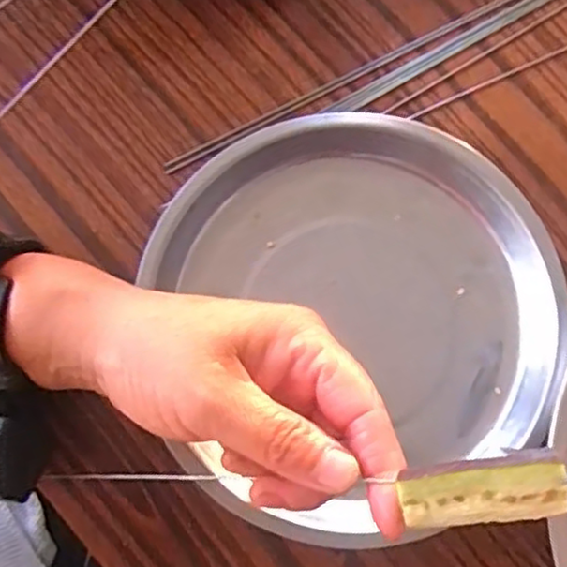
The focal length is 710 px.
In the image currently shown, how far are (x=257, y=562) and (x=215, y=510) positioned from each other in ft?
0.10

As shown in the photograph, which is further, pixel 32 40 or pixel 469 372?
pixel 32 40

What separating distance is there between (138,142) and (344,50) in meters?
0.11

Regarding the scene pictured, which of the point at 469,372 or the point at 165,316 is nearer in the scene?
the point at 165,316

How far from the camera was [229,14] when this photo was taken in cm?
35.5

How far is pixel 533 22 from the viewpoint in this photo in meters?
0.36

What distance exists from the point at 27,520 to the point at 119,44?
0.29 meters

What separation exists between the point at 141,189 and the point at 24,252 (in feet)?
0.27

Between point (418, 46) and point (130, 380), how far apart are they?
0.743 feet

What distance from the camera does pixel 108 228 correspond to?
13.24 inches

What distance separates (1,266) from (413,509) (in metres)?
0.17

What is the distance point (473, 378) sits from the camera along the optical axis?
1.057ft

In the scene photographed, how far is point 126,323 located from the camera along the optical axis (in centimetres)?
24.5

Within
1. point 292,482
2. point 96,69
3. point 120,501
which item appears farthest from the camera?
point 96,69

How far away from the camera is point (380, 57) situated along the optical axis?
355 mm

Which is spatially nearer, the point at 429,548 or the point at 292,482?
the point at 292,482

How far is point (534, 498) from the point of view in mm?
208

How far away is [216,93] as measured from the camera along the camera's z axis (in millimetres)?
350

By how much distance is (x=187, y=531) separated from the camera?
310mm

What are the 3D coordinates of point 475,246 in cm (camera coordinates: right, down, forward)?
(9.0, -1.7, 33.0)

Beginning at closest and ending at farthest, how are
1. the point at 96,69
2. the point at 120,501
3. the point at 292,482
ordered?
1. the point at 292,482
2. the point at 120,501
3. the point at 96,69

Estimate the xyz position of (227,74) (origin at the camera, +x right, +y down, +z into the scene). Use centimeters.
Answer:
(-2.8, -10.3, 35.1)

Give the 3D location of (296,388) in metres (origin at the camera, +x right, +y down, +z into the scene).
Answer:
(0.005, 0.036, 0.243)
